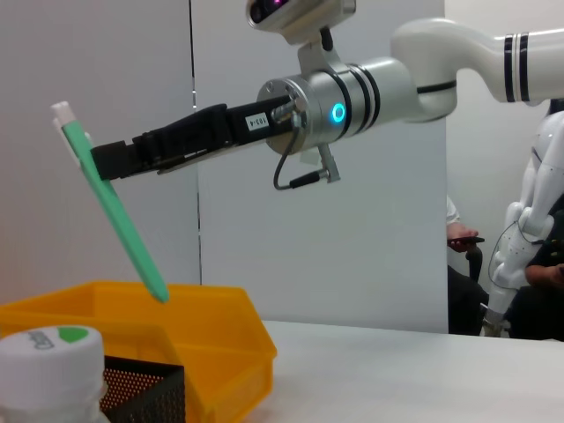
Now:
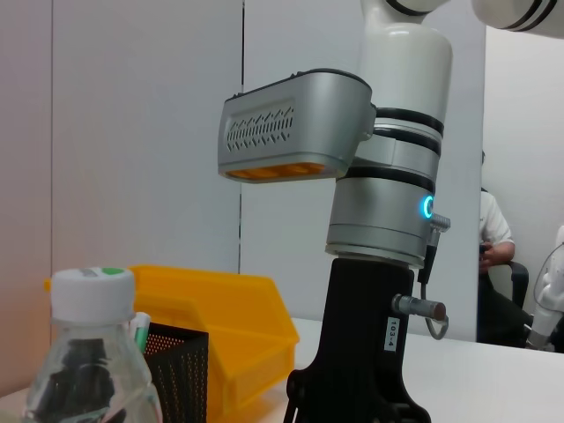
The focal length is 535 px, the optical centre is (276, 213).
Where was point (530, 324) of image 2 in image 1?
[487, 303]
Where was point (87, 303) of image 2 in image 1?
[43, 385]
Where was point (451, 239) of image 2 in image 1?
[419, 230]
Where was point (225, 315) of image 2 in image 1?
[194, 331]
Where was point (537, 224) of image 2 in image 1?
[485, 203]
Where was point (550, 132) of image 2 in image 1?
[494, 113]
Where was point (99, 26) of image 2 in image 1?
[31, 17]
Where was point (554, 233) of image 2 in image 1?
[504, 213]
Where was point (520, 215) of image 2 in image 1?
[469, 196]
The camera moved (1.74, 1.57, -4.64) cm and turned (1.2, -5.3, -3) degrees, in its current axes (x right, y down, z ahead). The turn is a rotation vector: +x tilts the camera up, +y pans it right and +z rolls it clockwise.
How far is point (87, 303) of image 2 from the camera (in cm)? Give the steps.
Match in image 1: (43, 385)
Lens distortion: small
Corrected for the turn = (43, 385) rotated by (-1.2, 5.3, 3) degrees = (90, 380)
Parallax in y = 380 − 303 = 77 px
Pixels from centre = 380 − 213 = 167 px
Depth = (focal length × move down − pixels from centre × move ahead) ÷ parallax = (535 × 1.57 − 167 × (-4.64)) ÷ 77 = (839.95 − (-774.88)) ÷ 77 = 1614.83 ÷ 77 = 21.0 cm
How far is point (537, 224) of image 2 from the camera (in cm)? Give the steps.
Match in image 1: (485, 203)
Lens distortion: small
Corrected for the turn = (485, 203) rotated by (-1.2, 5.3, 3) degrees = (544, 227)
Parallax in x = 544 − 537 = 7 px, too small to triangulate
Depth ≈ 241.5 cm
